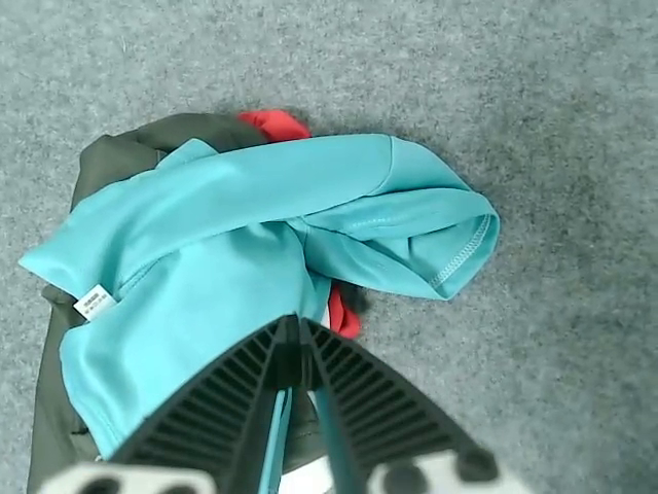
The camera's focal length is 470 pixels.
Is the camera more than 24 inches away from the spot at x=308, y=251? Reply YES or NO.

NO.

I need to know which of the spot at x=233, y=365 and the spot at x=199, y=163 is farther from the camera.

The spot at x=199, y=163.

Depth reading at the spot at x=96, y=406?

8.0 inches.

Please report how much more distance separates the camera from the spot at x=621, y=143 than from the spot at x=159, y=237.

2.1 inches.

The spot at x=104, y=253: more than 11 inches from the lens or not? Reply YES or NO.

NO.

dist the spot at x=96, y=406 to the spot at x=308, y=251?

4.7 inches.

